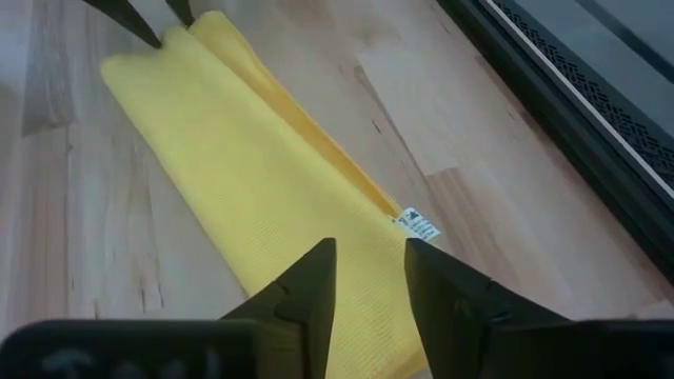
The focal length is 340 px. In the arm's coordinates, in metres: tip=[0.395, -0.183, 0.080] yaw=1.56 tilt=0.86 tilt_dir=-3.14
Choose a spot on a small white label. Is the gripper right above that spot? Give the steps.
Small white label: at (411, 220)
Going straight down, the gripper lands at: (361, 301)
Offset right in the picture ≈ 0.031 m
Offset up in the picture ≈ 0.048 m
Picture right, in the arm's axes = (cos(yaw), sin(yaw)) = (cos(1.56), sin(1.56)) = (0.011, 1.000)
Picture up, in the arm's axes = (-sin(yaw), cos(yaw)) = (-1.000, 0.011)
Move = offset right · picture right + offset up · picture up = 0.031 · (0.011, 1.000) + 0.048 · (-1.000, 0.011) = (-0.048, 0.032) m
Target = tip + move = (0.395, -0.183) + (-0.048, 0.032) = (0.347, -0.151) m
Length of the move = √((-0.048)² + 0.032²) = 0.058 m
Lined up (within 0.02 m)? 0.058 ≥ 0.02, so no
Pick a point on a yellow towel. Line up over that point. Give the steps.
Yellow towel: at (277, 191)
Going straight down, the gripper lands at: (361, 301)
Offset right in the picture ≈ -0.051 m
Offset up in the picture ≈ 0.067 m
Picture right, in the arm's axes = (cos(yaw), sin(yaw)) = (cos(1.56), sin(1.56)) = (0.011, 1.000)
Picture up, in the arm's axes = (-sin(yaw), cos(yaw)) = (-1.000, 0.011)
Move = offset right · picture right + offset up · picture up = -0.051 · (0.011, 1.000) + 0.067 · (-1.000, 0.011) = (-0.068, -0.050) m
Target = tip + move = (0.395, -0.183) + (-0.068, -0.050) = (0.327, -0.233) m
Length of the move = √((-0.068)² + (-0.050)²) = 0.084 m
Lined up before moving (within 0.02 m)? 0.084 ≥ 0.02, so no
